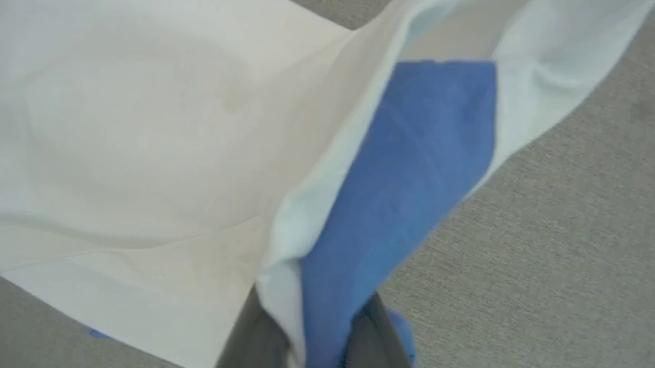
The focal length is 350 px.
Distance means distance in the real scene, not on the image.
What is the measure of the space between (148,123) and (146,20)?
50mm

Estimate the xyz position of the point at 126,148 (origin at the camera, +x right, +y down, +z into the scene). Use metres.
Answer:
(-0.098, -0.017, 0.167)

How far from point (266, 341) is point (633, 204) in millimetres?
220

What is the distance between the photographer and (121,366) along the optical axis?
0.618 feet

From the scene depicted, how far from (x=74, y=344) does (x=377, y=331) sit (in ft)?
0.67

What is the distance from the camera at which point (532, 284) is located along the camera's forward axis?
192 millimetres

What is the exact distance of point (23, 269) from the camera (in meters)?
0.17

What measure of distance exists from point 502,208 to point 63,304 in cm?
24.1

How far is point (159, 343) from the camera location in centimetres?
18.2

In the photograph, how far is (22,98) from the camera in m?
0.16

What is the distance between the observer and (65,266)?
17.5 centimetres

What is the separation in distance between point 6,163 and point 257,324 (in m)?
0.18

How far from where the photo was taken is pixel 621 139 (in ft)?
0.65

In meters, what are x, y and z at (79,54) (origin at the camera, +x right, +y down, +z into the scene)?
(-0.122, -0.064, 0.165)

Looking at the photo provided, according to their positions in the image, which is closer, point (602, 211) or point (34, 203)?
point (34, 203)

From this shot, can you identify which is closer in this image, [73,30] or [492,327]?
[73,30]

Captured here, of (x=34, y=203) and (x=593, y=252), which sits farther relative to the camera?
(x=593, y=252)

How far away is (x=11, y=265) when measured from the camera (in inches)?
6.55

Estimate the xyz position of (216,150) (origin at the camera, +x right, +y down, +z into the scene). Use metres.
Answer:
(-0.055, -0.017, 0.173)

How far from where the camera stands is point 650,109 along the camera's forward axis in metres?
0.20

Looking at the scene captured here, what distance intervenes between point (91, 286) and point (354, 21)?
0.20 m
